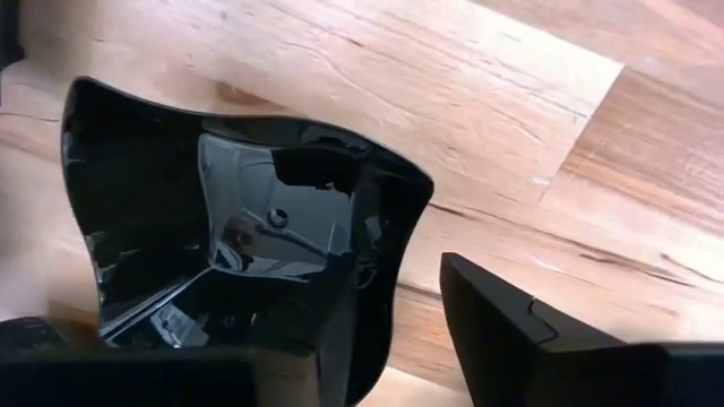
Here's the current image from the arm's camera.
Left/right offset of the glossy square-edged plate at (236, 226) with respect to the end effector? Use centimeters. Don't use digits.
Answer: left by five centimetres
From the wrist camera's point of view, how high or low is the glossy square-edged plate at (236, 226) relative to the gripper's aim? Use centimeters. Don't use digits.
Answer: up by one centimetre
